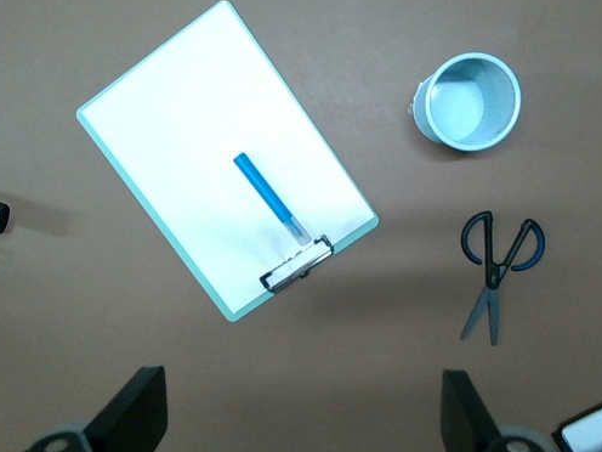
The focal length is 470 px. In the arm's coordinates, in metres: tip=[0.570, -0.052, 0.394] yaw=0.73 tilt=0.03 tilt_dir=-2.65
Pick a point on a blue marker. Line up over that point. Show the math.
Blue marker: pixel (245, 165)
Where the gripper would land: (336, 225)
Gap right in the image ≈ -0.102 m
Gap up in the image ≈ 0.071 m
Image right, in the arm's axes = (cos(yaw), sin(yaw)) = (cos(0.73), sin(0.73)) = (0.745, 0.667)
Image up, in the arm's axes = (-sin(yaw), cos(yaw)) = (-0.667, 0.745)
Move = gap right × image right + gap up × image up = -0.102 × (0.745, 0.667) + 0.071 × (-0.667, 0.745) = (-0.123, -0.015) m
Target = tip + move = (0.570, -0.052) + (-0.123, -0.015) = (0.447, -0.067) m
Distance to move = √((-0.123)² + (-0.015)²) = 0.124 m
Already lined up (within 0.02 m)? 0.124 ≥ 0.02, so no
